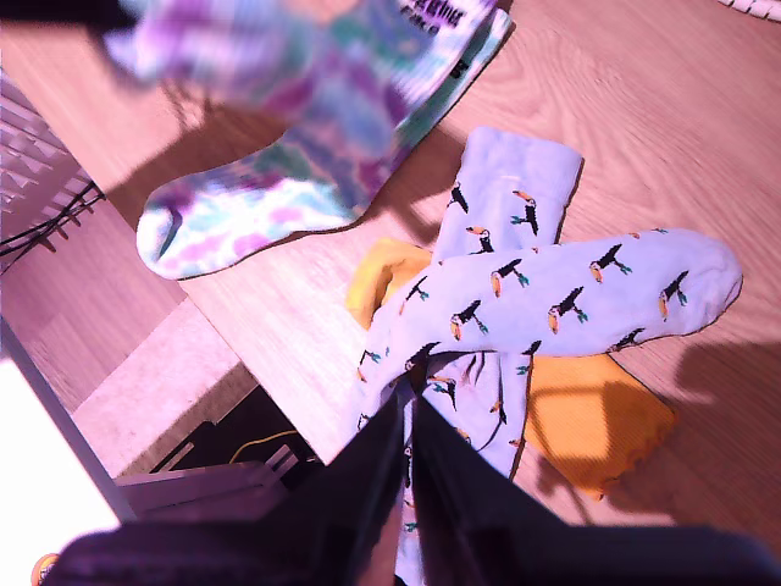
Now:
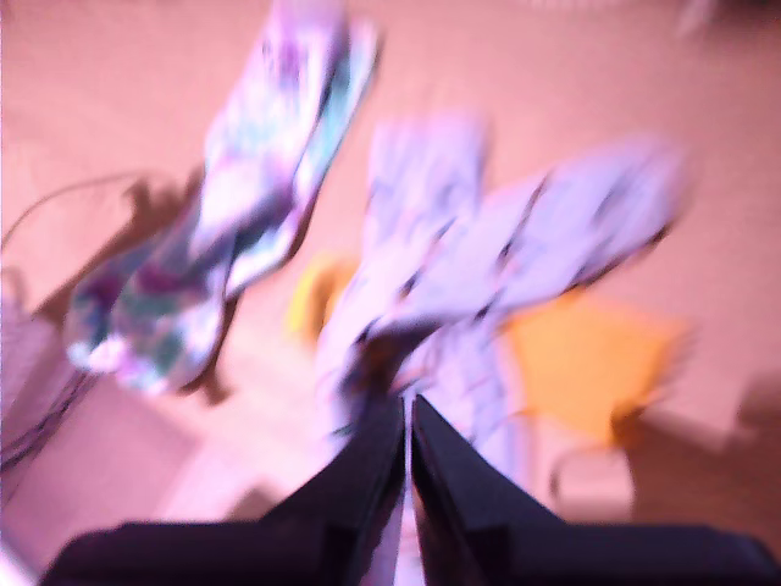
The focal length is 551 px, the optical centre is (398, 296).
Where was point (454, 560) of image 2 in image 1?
on the gripper
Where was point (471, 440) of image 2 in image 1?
[478, 449]
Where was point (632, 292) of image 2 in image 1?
[656, 362]
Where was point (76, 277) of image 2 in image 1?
[144, 165]
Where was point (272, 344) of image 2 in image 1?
[322, 298]
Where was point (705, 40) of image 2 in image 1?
out of view
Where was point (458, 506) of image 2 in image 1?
on the gripper
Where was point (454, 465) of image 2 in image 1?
on the gripper
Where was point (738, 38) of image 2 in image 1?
out of view
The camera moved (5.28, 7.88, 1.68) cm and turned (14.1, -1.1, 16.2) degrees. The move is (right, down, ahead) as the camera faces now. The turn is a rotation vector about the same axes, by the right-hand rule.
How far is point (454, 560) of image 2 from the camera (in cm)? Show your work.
In image 1: it moves with the camera, so can't triangulate
Depth by eye ≈ 8.0 cm
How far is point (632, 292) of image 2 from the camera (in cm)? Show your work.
In image 1: (656, 362)
Lens distortion: small
With the camera's turn undone = (656, 362) rotated by (-14.1, 1.1, -16.2) degrees = (709, 423)
Parallax in y = 423 − 292 = 131 px
Pixels from centre = 423 − 296 = 127 px
Depth = (focal length × move down − pixels from centre × move ahead) ÷ parallax = (551 × 7.88 − 127 × 1.68) ÷ 131 = (4341.88 − 213.36) ÷ 131 = 4128.52 ÷ 131 = 31.5 cm
